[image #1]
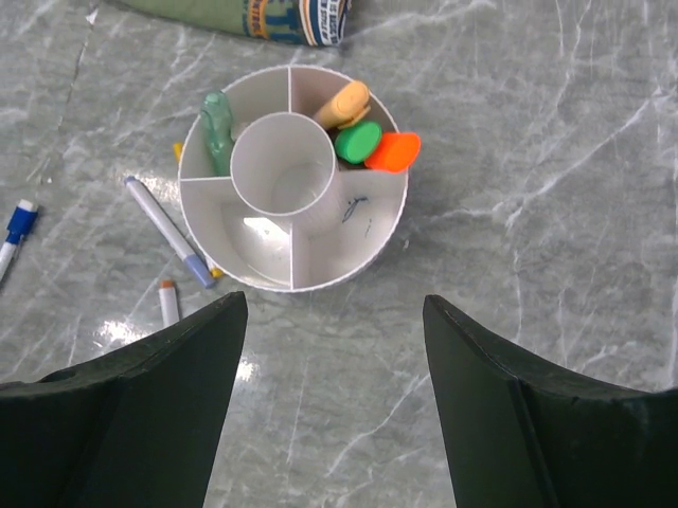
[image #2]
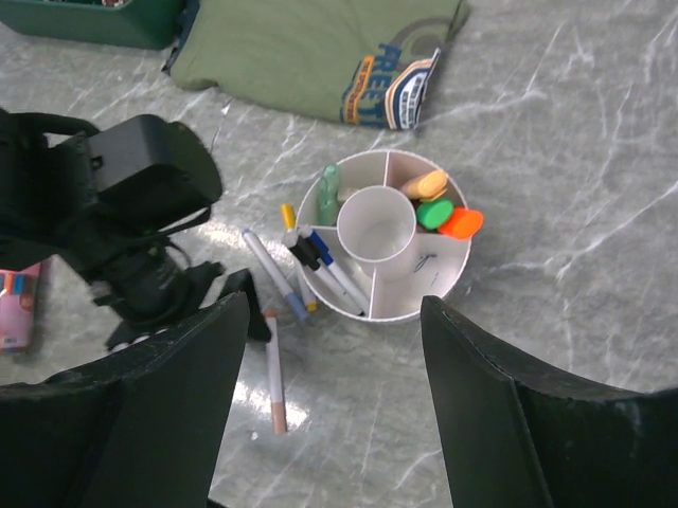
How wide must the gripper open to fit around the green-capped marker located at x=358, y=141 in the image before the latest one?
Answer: 0.8 inches.
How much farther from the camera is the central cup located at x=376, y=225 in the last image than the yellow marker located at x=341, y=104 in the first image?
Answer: 7.6 inches.
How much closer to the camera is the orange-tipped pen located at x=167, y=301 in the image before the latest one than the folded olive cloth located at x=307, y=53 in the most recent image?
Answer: 5.7 inches.
